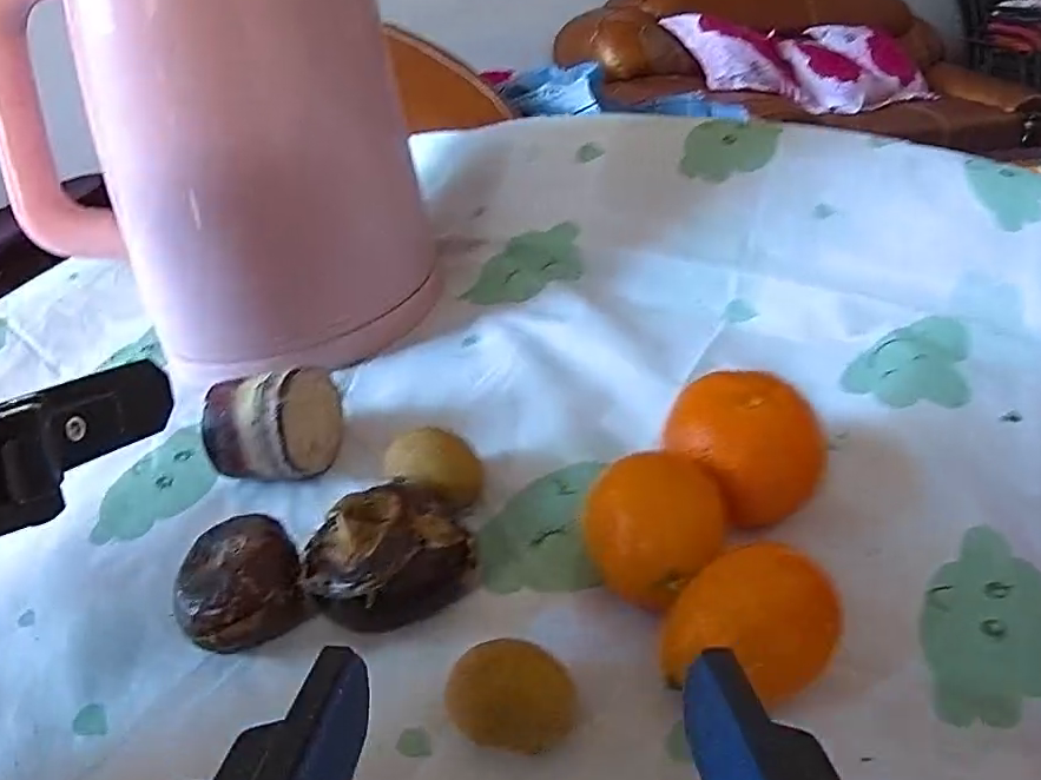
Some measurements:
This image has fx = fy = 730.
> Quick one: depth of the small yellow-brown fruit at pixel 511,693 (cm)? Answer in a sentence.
The z-distance from the camera to the small yellow-brown fruit at pixel 511,693 is 14.7 centimetres.
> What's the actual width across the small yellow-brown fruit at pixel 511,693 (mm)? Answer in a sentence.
In reality, the small yellow-brown fruit at pixel 511,693 is 30 millimetres wide.
